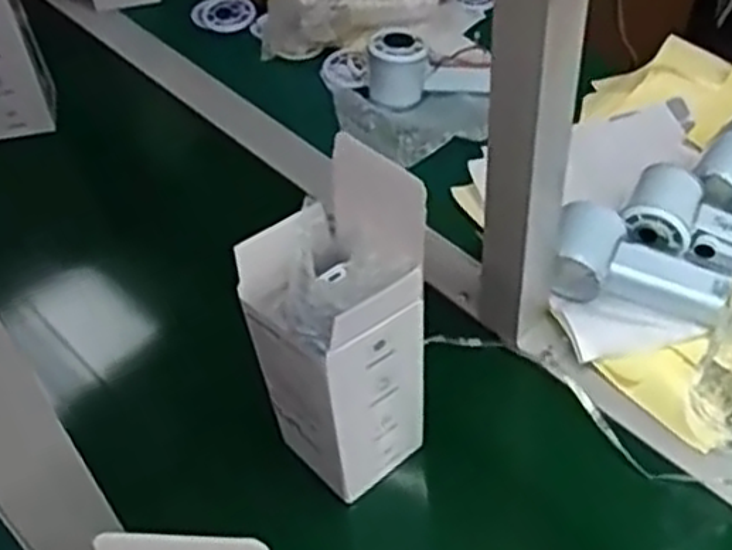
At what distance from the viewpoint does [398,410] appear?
0.590 meters

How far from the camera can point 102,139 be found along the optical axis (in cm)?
136.5

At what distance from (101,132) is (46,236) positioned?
0.940 ft

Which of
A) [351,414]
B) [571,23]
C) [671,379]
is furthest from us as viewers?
[671,379]

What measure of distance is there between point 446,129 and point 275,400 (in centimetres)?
30.5

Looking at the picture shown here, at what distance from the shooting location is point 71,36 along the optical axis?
1147mm

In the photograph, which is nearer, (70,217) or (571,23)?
(571,23)

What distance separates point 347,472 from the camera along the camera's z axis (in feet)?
1.966

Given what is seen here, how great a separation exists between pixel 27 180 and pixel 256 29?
640mm

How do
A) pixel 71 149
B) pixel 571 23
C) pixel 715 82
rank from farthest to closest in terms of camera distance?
pixel 71 149 → pixel 715 82 → pixel 571 23

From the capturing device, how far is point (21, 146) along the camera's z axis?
137.3cm

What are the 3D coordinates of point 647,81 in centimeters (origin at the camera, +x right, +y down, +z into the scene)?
(25.8, -17.7, 83.0)

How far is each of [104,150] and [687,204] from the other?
952 millimetres

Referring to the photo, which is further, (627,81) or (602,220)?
(627,81)

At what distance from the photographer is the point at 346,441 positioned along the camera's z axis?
1.889 feet

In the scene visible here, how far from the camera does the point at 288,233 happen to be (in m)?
0.533

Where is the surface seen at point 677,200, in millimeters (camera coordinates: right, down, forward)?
(239, -57, 695)

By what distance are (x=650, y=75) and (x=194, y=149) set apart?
0.762 meters

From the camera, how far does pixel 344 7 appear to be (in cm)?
90.4

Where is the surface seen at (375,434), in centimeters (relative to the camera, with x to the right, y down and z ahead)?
(0.6, 10.2, 59.1)

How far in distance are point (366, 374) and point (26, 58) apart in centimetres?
48.9

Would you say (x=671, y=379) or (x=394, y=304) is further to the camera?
(x=671, y=379)

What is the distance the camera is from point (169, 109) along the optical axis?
131.6cm
